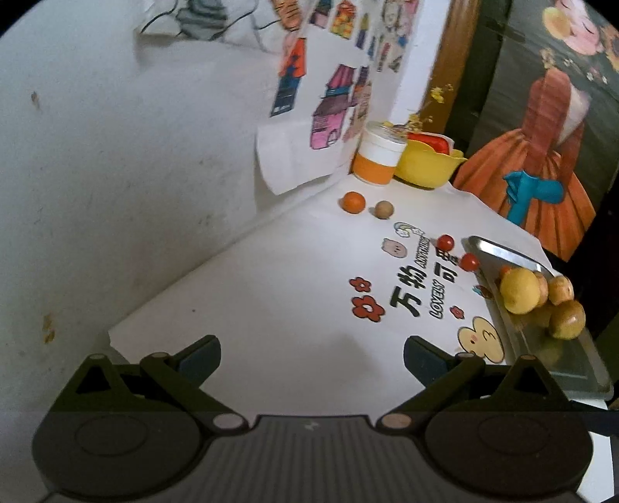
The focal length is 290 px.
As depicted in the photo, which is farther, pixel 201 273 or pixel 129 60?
pixel 201 273

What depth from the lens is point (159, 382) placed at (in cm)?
7.4

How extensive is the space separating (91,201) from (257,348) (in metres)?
0.137

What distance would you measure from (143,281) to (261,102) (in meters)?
0.167

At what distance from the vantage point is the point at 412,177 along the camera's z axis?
54.9cm

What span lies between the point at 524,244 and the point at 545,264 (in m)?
0.071

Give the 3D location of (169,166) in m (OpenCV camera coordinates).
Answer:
(-0.090, -0.065, 0.158)

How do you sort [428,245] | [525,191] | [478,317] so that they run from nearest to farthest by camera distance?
1. [478,317]
2. [428,245]
3. [525,191]

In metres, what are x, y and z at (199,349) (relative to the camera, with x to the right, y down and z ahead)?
(-0.050, 0.036, 0.117)

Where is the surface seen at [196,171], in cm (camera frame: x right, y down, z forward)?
(-8.1, -6.9, 18.4)

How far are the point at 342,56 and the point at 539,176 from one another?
88.4 cm

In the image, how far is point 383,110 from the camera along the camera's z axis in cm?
56.7

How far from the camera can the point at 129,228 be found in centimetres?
15.0

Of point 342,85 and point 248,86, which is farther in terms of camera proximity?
point 342,85

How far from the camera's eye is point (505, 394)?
0.062m

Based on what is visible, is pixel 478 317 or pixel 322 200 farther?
pixel 322 200

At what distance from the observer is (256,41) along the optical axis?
15.8 cm

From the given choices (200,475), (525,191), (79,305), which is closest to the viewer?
(200,475)

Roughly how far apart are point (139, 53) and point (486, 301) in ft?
1.268

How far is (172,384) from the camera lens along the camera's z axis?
0.249 ft

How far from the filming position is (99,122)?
97 millimetres

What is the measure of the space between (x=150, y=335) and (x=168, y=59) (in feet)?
0.549

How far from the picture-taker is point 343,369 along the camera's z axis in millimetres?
187
